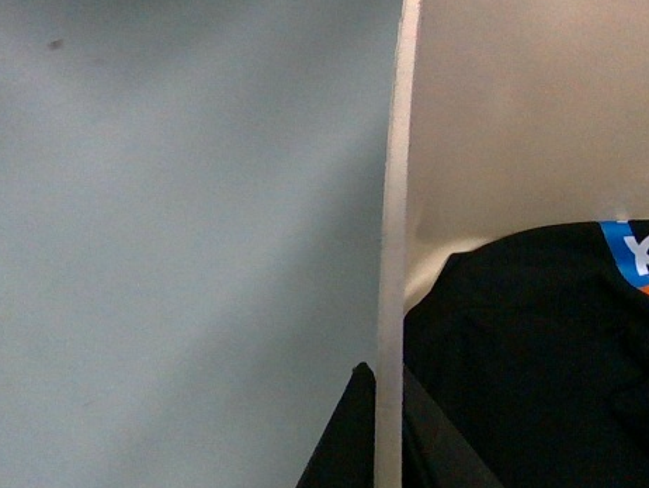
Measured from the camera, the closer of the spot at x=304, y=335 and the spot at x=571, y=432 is the spot at x=571, y=432.
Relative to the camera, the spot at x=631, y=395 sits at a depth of 0.251 m.
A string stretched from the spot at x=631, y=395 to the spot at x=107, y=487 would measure 0.262 m.
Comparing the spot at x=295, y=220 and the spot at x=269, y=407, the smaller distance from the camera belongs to the spot at x=269, y=407.
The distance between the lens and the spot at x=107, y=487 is 0.284 m.
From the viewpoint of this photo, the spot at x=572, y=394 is 0.251 m away.
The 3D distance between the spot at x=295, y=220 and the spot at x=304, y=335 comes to 0.072 m.
